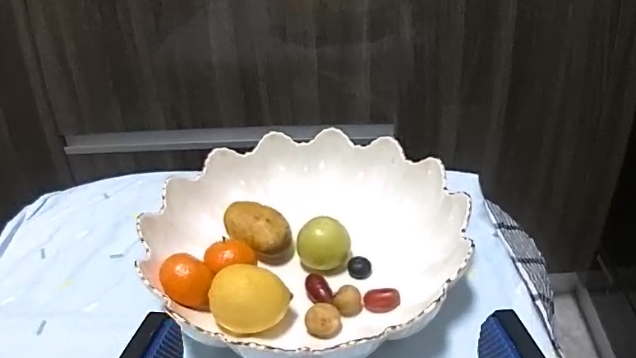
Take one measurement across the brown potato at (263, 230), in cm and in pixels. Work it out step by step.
Physical size ≈ 7.5 cm
Opposite edges: (228, 206), (293, 251)
Size in pixels = √((293 − 228)² + (251 − 206)²) = 79 px
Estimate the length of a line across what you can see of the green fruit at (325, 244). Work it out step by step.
Physical size ≈ 4.7 cm
Opposite edges: (296, 244), (351, 244)
Size in pixels = 351 − 296 = 55 px
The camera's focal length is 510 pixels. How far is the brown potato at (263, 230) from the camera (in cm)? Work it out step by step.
Depth = focal length × physical size ÷ size in pixels = 510 × 7.5 ÷ 79 = 48.4 cm
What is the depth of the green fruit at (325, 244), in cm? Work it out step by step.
Depth = focal length × physical size ÷ size in pixels = 510 × 4.7 ÷ 55 = 43.6 cm
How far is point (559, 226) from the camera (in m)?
0.890
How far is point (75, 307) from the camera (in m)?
0.415
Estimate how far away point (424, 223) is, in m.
0.455
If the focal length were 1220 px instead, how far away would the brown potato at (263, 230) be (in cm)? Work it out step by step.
Depth = focal length × physical size ÷ size in pixels = 1220 × 7.5 ÷ 79 = 115.8 cm
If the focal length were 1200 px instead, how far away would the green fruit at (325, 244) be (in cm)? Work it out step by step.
Depth = focal length × physical size ÷ size in pixels = 1200 × 4.7 ÷ 55 = 102.5 cm
